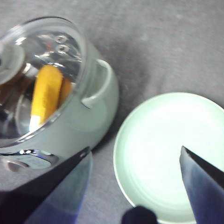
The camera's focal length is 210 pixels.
Are my finger tips less than 20 cm off from the corn at 47,96? Reply YES or NO. -> NO
